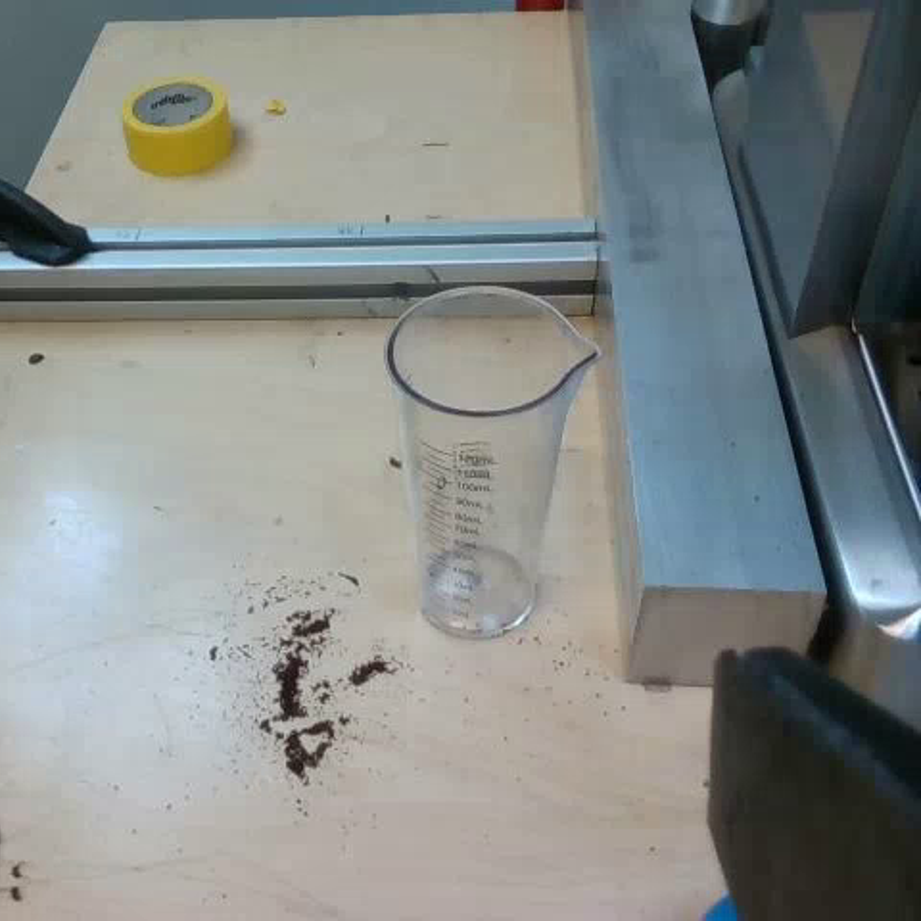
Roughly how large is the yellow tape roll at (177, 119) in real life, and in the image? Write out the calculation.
Actual size ~ 5.2 cm
Edges: (126, 134), (228, 119)
Size in the image = sqrt((228 - 126)**2 + (134 - 119)**2) = 103 px
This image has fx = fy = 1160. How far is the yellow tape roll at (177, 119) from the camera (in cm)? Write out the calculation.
Depth = focal length * actual size / size in the image = 1160 * 5.2 / 103 = 58.6 cm
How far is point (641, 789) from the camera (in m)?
0.347
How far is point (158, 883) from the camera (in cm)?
34.0
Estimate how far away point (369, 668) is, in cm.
38.4
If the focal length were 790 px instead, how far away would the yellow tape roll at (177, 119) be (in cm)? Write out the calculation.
Depth = focal length * actual size / size in the image = 790 * 5.2 / 103 = 39.9 cm
